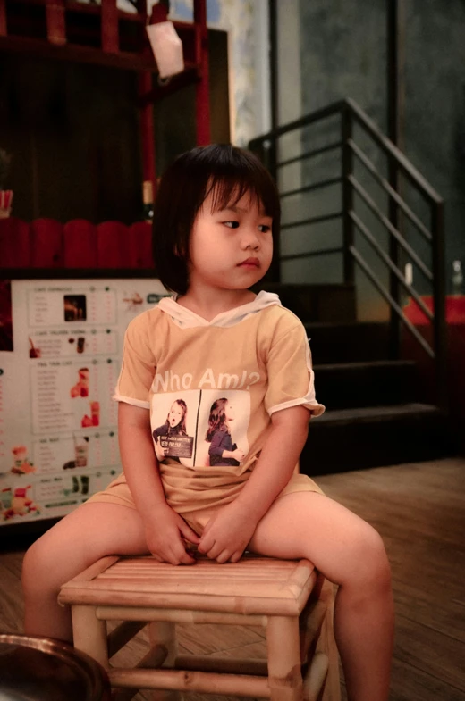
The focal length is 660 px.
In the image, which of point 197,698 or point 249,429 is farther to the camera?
point 197,698

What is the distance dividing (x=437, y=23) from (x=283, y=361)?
4.32 meters

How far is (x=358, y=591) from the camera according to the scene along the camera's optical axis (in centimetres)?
80

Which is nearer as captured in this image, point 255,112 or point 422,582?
point 422,582

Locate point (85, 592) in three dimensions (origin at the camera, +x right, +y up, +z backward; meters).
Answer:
(-0.17, -0.27, -0.74)

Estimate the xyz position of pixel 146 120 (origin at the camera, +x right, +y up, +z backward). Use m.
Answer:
(-0.44, 1.16, -3.33)

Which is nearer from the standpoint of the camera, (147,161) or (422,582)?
(422,582)

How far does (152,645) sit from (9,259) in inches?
54.4

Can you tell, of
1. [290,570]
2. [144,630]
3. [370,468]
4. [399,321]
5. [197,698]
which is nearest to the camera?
[290,570]

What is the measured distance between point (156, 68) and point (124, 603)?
2.07m

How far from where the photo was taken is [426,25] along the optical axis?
14.4 feet

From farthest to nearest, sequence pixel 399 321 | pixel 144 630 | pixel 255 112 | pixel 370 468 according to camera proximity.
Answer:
pixel 255 112 > pixel 399 321 > pixel 370 468 > pixel 144 630

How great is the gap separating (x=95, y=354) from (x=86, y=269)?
0.86 feet

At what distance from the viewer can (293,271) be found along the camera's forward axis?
468 centimetres

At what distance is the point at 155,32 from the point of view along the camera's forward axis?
86.9 inches

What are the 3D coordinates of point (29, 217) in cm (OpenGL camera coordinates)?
(-104, 69, -340)

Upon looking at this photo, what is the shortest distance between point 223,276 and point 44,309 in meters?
1.17

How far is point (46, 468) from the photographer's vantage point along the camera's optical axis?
1.98 metres

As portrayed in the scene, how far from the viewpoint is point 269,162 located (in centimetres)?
447

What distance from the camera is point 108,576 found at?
79 centimetres

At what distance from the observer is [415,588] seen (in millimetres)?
1630

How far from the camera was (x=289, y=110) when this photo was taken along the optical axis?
14.9ft

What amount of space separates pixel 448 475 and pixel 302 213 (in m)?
2.32
